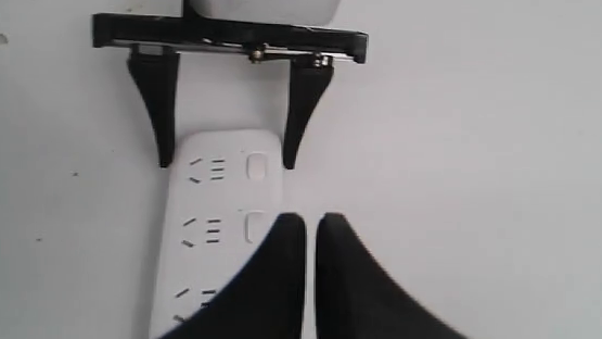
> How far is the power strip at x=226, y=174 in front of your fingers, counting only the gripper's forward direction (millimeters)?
Approximately 208 mm.
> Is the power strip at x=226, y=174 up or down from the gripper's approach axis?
Go down.
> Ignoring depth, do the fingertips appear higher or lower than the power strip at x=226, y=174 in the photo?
In the photo, the fingertips appear lower than the power strip at x=226, y=174.
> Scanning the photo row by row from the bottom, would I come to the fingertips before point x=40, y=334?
No.
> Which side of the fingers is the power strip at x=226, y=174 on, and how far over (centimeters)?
Estimate: 4.9 cm left.
